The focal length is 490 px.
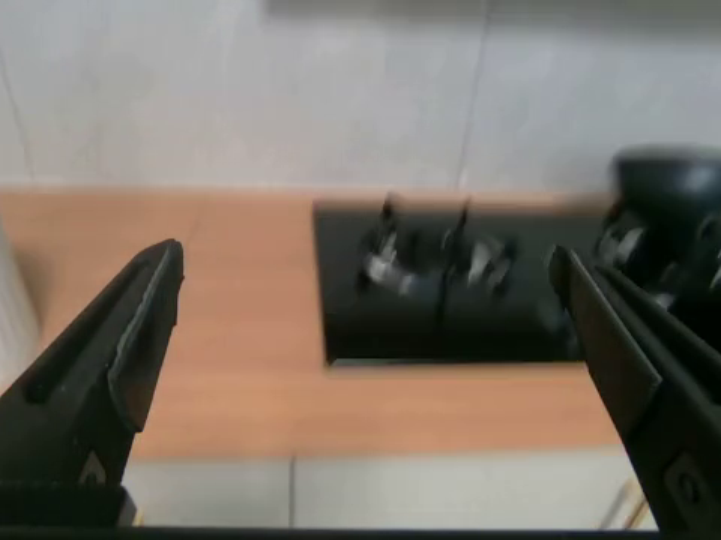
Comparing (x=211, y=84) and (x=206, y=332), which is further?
(x=211, y=84)

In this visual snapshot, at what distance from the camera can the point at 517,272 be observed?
2.333 ft

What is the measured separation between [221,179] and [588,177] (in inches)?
28.82

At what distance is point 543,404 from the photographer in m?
0.508

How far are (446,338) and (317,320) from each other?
15.0cm

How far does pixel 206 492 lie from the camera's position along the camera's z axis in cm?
48.6

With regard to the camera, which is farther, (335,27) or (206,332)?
(335,27)

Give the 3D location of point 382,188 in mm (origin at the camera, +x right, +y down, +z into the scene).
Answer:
(41, -160, 966)

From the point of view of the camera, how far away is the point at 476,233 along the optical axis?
2.611 feet

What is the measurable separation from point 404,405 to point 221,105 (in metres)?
0.619

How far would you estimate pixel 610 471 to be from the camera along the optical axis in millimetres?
553

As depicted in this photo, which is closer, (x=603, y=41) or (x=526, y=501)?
(x=526, y=501)

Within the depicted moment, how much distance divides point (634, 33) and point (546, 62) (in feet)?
0.510

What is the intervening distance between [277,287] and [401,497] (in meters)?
0.285

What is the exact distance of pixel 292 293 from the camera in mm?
618

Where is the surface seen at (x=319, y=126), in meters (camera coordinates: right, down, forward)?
(-0.075, -0.259, 0.888)

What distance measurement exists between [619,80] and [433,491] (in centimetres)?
80.2

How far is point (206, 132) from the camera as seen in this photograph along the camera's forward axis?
2.837 feet

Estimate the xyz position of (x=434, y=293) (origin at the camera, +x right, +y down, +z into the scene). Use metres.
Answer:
(0.095, 0.030, 0.644)

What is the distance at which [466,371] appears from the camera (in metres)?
0.532

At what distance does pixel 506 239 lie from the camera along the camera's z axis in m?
0.795
